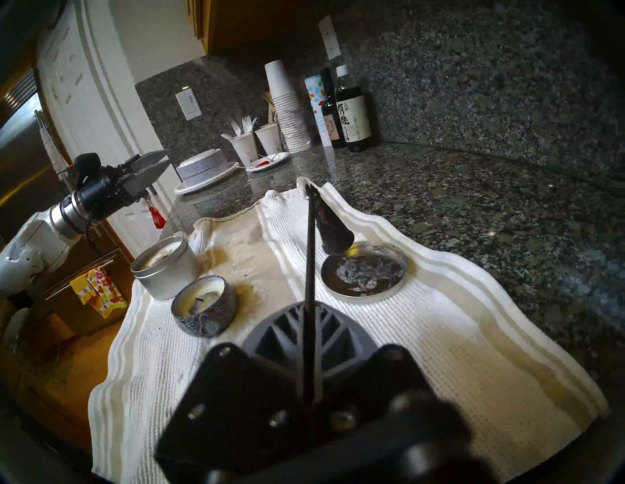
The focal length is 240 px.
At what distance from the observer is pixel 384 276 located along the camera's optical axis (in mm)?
216

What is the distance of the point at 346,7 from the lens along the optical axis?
46.3 centimetres

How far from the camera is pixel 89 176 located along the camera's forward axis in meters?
0.337

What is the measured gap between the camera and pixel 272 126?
0.830 meters

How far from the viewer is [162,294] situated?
28.9 centimetres

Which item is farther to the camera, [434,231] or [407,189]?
[407,189]

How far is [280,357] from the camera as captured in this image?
0.084 m

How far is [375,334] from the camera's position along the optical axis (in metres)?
0.172

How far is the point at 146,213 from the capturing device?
4.095 ft

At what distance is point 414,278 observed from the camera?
20.5 cm

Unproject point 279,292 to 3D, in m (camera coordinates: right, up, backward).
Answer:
(-0.030, -0.054, -0.243)

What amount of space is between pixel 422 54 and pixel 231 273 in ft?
1.636

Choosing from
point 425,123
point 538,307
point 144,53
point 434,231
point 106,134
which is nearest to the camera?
point 538,307

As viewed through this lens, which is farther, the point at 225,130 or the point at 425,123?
the point at 225,130

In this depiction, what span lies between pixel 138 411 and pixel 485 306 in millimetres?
281

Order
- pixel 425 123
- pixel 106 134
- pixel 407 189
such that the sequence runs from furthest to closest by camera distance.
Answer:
pixel 106 134
pixel 425 123
pixel 407 189

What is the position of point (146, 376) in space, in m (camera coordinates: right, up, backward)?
(-0.152, -0.129, -0.196)

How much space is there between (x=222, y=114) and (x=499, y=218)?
3.396 feet

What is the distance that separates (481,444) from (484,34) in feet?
1.531

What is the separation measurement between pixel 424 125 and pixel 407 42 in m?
0.167

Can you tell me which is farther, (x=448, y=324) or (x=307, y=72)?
(x=307, y=72)

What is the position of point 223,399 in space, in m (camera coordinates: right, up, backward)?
(-0.022, -0.041, -0.057)

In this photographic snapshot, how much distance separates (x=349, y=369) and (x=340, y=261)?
183mm
